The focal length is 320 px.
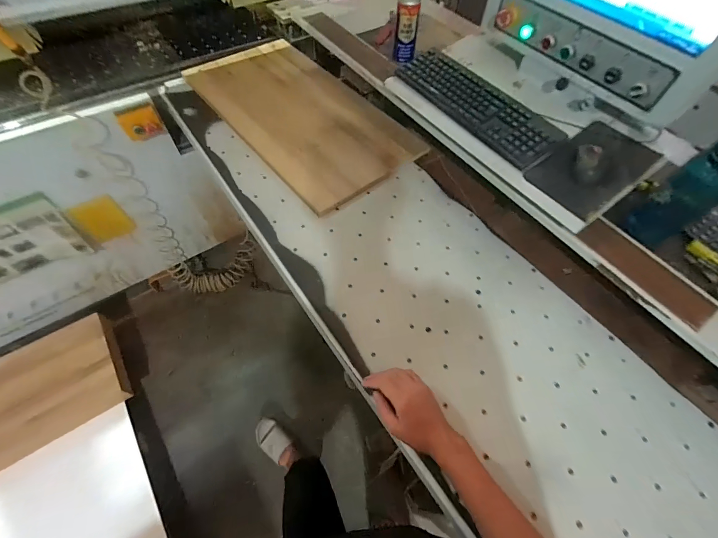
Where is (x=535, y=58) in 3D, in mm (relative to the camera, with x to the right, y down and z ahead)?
(429, -512, 776)

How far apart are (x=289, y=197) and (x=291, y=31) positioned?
831 millimetres

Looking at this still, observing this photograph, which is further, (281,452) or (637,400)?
(281,452)

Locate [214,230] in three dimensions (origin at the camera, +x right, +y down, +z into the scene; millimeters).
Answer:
(-737, -196, 1624)

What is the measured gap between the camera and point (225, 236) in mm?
1686

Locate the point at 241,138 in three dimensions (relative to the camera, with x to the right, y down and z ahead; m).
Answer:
(-0.339, -0.377, 0.921)

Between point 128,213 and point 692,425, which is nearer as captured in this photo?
point 692,425

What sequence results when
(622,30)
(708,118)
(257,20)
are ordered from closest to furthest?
(622,30) → (708,118) → (257,20)

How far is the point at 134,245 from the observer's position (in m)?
1.375

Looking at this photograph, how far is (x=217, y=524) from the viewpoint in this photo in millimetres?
1348

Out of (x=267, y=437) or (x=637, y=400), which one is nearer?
(x=637, y=400)

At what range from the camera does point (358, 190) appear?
83.1 cm

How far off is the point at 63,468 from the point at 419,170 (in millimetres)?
1747

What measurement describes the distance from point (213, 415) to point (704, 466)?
1.603 metres

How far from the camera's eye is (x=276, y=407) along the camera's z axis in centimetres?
151.5

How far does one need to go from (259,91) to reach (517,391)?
1063mm

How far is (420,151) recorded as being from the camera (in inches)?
35.23

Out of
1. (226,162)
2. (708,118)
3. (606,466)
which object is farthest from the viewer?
(708,118)

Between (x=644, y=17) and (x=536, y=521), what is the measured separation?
88.8 cm

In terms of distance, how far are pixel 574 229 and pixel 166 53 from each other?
4.704 feet

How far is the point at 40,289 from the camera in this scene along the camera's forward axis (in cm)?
131.8

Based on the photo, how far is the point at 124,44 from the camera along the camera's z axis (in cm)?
114.5

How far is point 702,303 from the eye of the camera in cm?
59.8
